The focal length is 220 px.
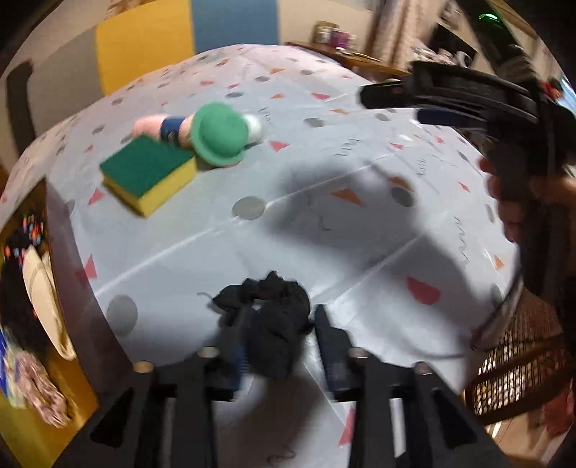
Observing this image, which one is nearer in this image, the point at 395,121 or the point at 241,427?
the point at 241,427

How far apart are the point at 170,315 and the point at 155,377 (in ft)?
0.251

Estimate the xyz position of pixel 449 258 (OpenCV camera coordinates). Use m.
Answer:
(0.167, 0.007, 0.176)

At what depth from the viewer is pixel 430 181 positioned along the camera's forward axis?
0.785ft

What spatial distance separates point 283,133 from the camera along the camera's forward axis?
25.7cm

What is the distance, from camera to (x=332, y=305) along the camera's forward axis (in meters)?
0.146

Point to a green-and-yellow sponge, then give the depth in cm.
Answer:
(149,174), 16.1 cm

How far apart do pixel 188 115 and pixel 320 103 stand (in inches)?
8.79

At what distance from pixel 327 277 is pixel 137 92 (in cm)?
63.4

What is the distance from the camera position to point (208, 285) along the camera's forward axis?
146 mm

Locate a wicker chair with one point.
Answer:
(518, 367)

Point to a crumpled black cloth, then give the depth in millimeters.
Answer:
(268, 317), 114 millimeters

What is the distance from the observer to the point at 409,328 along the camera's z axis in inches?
5.51

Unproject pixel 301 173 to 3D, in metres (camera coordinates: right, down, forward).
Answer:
(0.019, -0.080, 0.216)

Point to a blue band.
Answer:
(162, 127)

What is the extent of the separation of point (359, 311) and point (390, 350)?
0.038 m

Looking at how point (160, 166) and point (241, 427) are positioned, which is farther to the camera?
point (160, 166)

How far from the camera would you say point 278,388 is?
4.52 inches

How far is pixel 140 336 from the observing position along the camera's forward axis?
12.0 centimetres

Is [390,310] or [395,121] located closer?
[390,310]

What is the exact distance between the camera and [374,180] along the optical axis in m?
0.224
